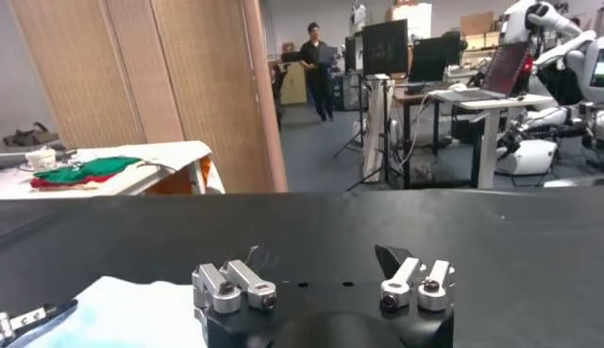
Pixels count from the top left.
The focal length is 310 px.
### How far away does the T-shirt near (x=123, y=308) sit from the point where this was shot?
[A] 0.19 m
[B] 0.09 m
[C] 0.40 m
C

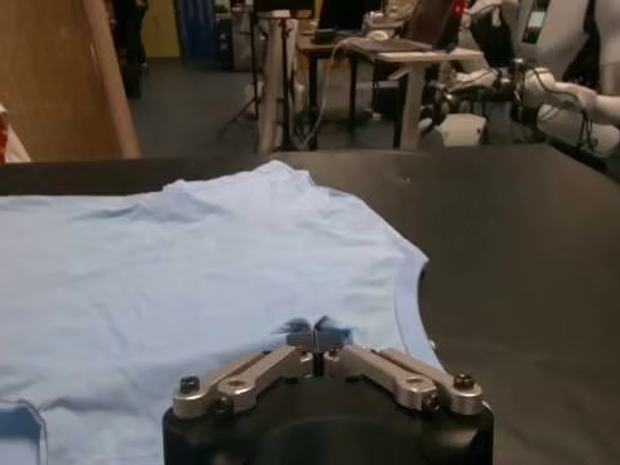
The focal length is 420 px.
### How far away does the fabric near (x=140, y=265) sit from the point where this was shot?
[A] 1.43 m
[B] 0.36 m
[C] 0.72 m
B

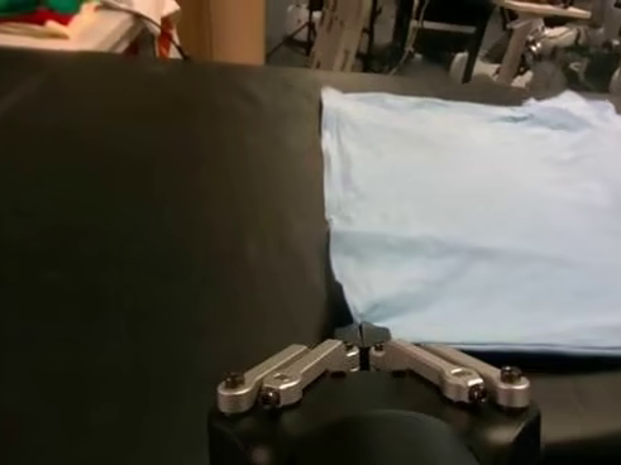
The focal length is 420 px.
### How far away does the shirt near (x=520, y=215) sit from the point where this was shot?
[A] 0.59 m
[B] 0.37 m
B

